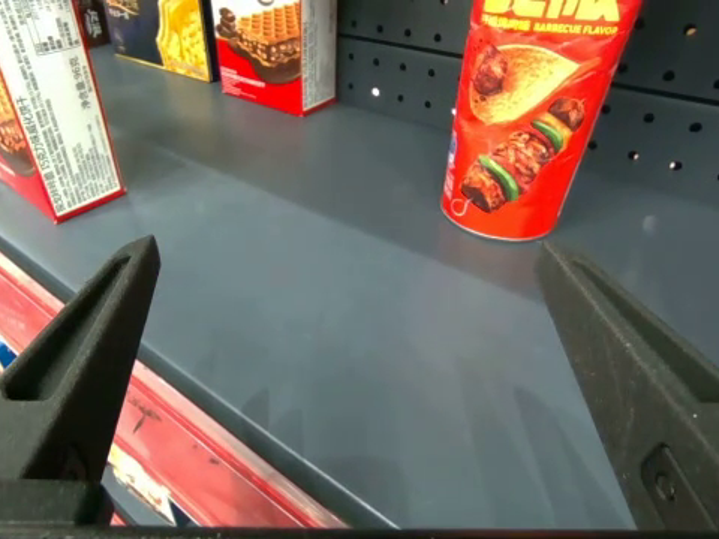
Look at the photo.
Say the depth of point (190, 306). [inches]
Its depth is about 10.1in.

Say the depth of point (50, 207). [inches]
Its depth is about 11.4in.

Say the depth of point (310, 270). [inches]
Its depth is about 11.2in.

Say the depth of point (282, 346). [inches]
Its depth is about 9.5in.

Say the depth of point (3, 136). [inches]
Its depth is about 11.0in.

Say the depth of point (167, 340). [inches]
Its depth is about 9.3in.

